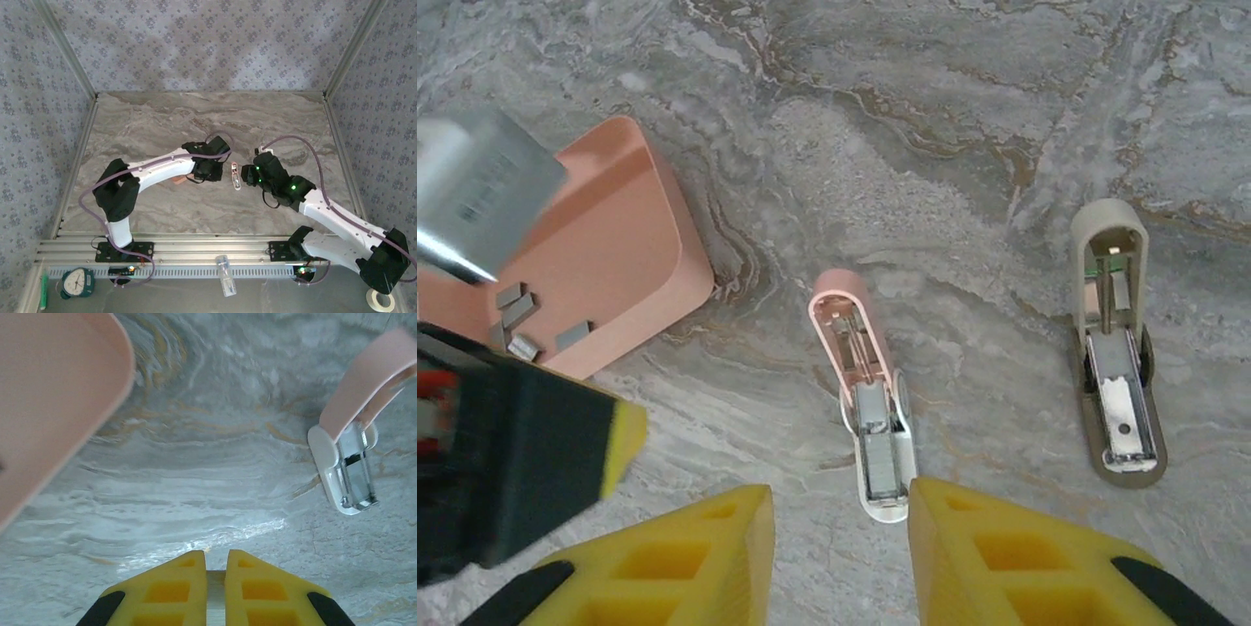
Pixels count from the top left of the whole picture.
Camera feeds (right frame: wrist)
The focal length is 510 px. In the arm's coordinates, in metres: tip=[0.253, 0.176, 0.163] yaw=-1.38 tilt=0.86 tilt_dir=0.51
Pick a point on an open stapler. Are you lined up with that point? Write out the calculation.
Open stapler: pixel (867, 391)
Where the gripper would land if lowered straight down: (957, 505)
Gap right in the image: about -0.032 m
Gap up in the image: about 0.049 m
Image right, in the arm's axes = (cos(yaw), sin(yaw)) = (cos(-1.38), sin(-1.38)) = (0.190, -0.982)
Image up, in the arm's axes = (-sin(yaw), cos(yaw)) = (0.982, 0.190)
Move = gap right * image right + gap up * image up = -0.032 * (0.190, -0.982) + 0.049 * (0.982, 0.190) = (0.042, 0.041) m
Goal = tip + move = (0.253, 0.176) + (0.042, 0.041) = (0.295, 0.217) m
Length of the move = sqrt(0.042^2 + 0.041^2) = 0.059 m
Lined up (within 0.02 m)? 0.059 >= 0.02, so no
